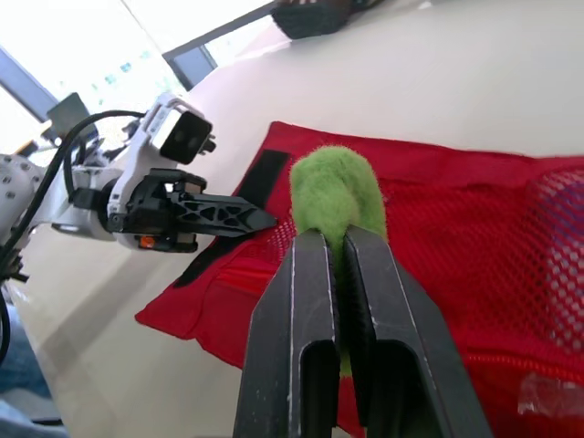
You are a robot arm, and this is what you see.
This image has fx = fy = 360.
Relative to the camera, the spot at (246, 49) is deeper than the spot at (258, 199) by 0.540 meters.
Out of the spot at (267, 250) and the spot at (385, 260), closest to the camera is the spot at (385, 260).
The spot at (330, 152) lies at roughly 0.110 meters from the camera.
